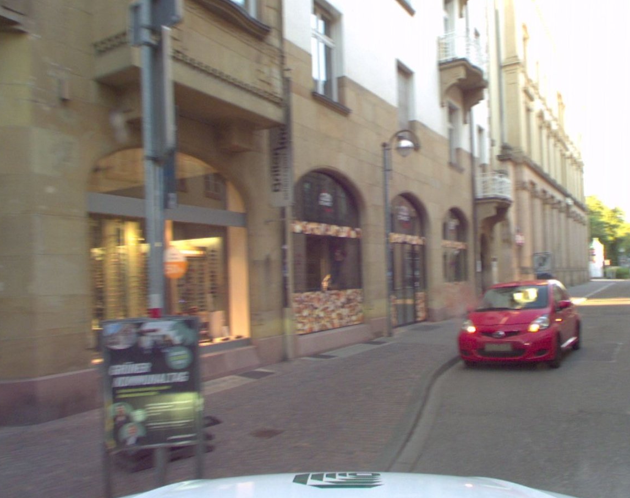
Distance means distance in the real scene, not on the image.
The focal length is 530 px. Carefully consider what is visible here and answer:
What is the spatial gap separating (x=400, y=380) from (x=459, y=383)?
0.91m

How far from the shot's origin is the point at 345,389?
276 inches

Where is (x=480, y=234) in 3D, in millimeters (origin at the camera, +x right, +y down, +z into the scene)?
(6343, -537, 20213)

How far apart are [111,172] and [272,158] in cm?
285

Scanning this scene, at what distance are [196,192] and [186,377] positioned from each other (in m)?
6.84

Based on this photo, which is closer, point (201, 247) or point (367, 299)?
point (201, 247)

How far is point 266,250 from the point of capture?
9256 millimetres

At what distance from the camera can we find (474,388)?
723 cm

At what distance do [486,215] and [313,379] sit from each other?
557 inches

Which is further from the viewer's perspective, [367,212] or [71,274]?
[367,212]

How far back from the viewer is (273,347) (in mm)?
9243

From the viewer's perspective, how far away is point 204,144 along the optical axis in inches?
323

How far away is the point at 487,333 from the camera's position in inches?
344

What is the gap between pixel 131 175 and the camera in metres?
9.94

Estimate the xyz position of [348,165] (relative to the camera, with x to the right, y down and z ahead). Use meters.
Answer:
(0.77, -1.82, 11.95)

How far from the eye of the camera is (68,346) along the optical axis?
615 cm

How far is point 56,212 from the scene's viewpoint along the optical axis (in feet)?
20.0

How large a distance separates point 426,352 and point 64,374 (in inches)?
259

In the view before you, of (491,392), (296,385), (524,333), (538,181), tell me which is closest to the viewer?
(491,392)

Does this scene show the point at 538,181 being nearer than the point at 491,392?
No

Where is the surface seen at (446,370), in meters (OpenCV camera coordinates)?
(2.24, 2.03, 8.92)

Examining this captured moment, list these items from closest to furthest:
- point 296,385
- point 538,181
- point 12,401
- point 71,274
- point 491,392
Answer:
point 12,401 → point 71,274 → point 491,392 → point 296,385 → point 538,181

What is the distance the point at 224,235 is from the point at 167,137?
5.93 meters
